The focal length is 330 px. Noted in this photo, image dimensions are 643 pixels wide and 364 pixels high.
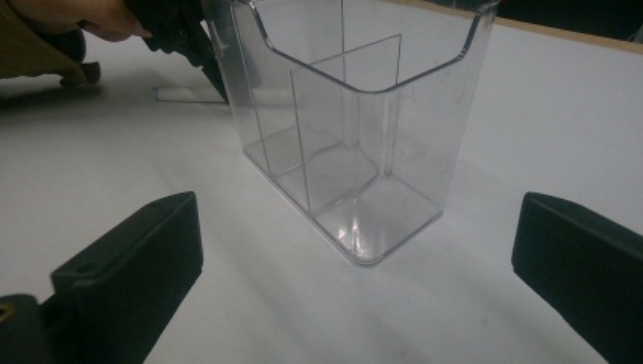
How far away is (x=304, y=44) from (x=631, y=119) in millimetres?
231

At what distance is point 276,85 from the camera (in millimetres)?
134

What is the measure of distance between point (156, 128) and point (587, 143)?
302 millimetres

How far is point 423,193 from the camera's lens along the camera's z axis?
147 millimetres

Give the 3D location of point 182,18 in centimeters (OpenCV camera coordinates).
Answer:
(-9.1, -10.8, 21.6)

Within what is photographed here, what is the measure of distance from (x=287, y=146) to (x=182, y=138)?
0.12 metres

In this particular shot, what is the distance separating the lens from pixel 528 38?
35.5 centimetres

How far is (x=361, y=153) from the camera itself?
0.11 meters

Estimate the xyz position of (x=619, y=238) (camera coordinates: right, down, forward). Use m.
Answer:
(0.057, 0.011, 0.063)

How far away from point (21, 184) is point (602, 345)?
0.28 meters

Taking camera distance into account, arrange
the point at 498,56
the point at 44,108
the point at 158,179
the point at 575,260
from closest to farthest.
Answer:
the point at 575,260
the point at 158,179
the point at 44,108
the point at 498,56

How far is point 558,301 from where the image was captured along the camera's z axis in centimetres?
7.6

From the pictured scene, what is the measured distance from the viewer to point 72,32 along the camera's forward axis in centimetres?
24.9

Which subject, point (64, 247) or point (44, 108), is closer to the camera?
point (64, 247)

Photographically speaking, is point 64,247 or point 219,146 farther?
point 219,146

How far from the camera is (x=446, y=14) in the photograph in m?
0.14

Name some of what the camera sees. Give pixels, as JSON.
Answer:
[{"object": "clear organizer", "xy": [357, 228]}]

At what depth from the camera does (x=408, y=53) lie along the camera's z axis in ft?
0.53
